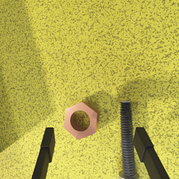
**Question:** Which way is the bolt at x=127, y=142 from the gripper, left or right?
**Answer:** right

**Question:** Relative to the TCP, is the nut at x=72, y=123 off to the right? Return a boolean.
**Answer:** false

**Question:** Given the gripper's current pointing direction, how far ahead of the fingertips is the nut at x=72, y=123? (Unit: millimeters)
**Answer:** about 31 millimeters

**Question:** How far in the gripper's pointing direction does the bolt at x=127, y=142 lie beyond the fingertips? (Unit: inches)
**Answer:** about 0.3 inches

